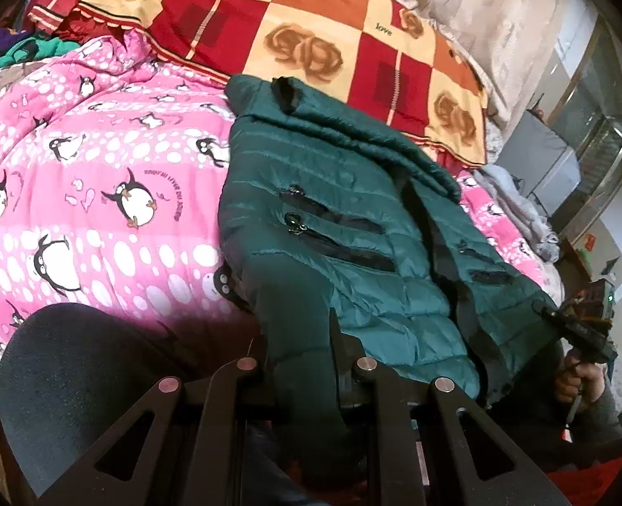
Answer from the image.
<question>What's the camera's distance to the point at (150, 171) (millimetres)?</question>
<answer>180</answer>
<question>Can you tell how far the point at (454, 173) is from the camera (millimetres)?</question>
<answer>693</answer>
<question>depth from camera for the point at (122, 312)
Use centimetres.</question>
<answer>15.5</answer>
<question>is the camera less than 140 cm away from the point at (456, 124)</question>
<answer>Yes</answer>
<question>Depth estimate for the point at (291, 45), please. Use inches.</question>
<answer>18.6</answer>
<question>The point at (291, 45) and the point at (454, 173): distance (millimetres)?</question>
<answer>604</answer>
